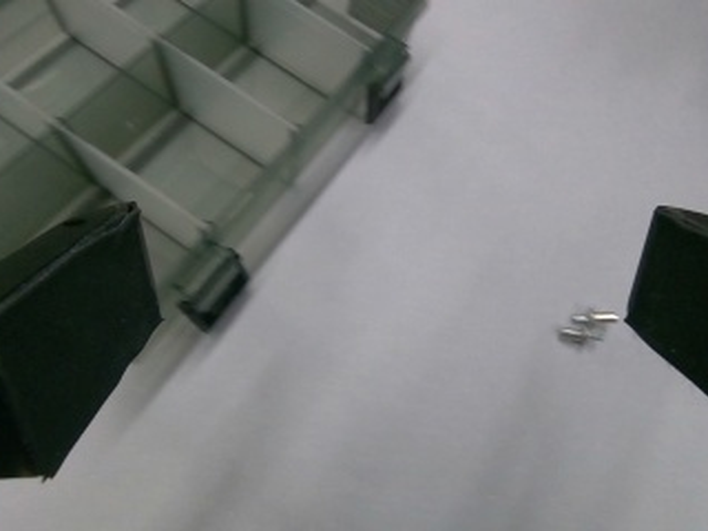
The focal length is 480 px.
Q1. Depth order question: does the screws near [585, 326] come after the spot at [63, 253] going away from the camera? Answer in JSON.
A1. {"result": true}

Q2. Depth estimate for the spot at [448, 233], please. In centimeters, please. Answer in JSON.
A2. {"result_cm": 21.1}

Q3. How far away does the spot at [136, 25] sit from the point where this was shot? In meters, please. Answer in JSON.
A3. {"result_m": 0.177}

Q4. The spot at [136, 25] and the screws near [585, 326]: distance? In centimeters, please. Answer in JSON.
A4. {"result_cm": 21.5}

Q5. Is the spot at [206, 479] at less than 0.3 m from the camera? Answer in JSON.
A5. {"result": true}

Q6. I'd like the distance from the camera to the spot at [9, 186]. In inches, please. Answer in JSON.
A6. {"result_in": 6.2}

